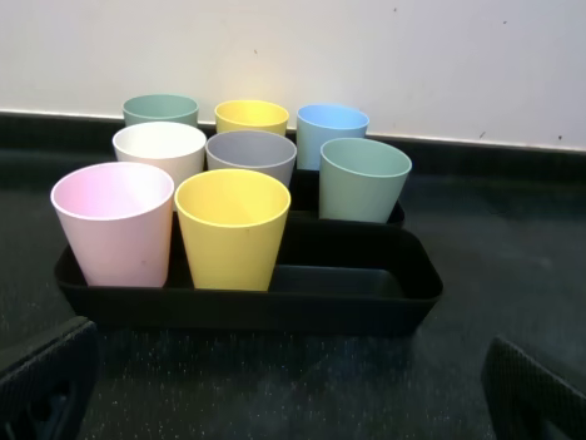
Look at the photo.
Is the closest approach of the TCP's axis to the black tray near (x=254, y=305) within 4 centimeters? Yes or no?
No.
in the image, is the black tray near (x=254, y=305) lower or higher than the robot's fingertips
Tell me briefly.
In the image, the black tray near (x=254, y=305) appears higher than the robot's fingertips.
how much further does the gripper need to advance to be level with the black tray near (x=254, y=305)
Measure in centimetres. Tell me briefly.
About 14.2 centimeters, forward only.
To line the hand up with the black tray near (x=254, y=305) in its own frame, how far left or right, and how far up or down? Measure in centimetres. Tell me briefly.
It's 2.0 centimeters left and 8.9 centimeters down.
